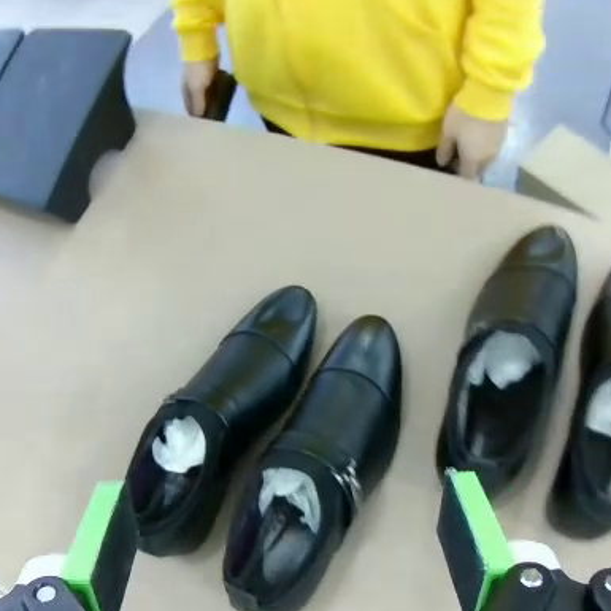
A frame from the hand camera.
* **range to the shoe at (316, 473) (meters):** 0.401
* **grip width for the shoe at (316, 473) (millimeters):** 81
